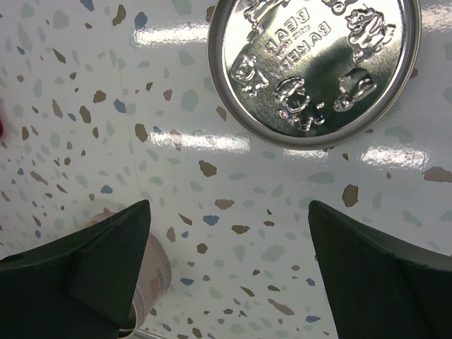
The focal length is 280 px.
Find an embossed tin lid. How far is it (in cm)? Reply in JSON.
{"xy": [314, 63], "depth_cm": 19.7}
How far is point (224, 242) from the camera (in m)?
0.293
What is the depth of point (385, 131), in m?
0.200
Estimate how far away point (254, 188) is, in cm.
25.6
